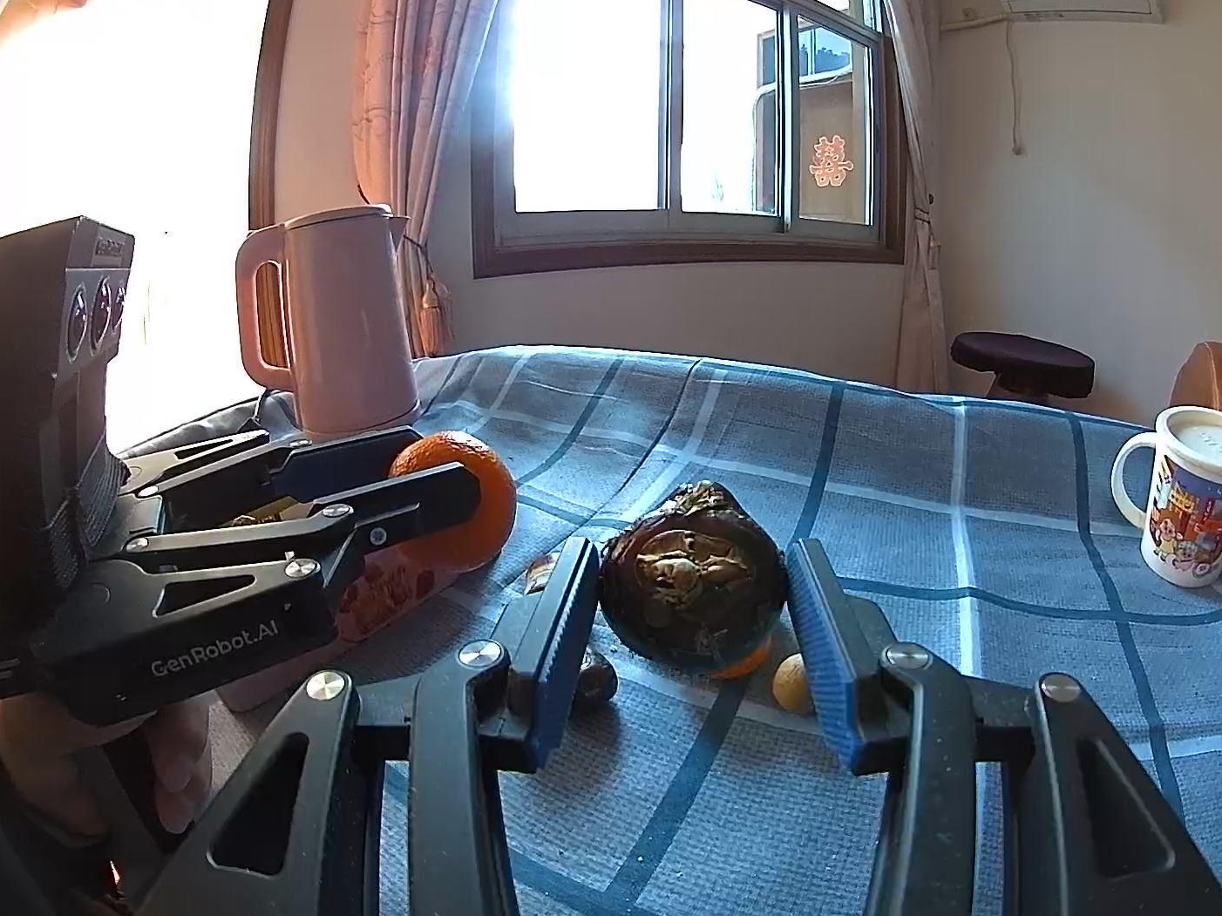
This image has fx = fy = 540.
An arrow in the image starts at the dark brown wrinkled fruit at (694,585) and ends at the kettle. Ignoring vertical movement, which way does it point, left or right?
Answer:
Left.
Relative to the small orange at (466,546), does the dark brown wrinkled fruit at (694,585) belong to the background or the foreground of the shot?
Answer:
The foreground.
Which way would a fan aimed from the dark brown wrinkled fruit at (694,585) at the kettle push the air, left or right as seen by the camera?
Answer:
Left.
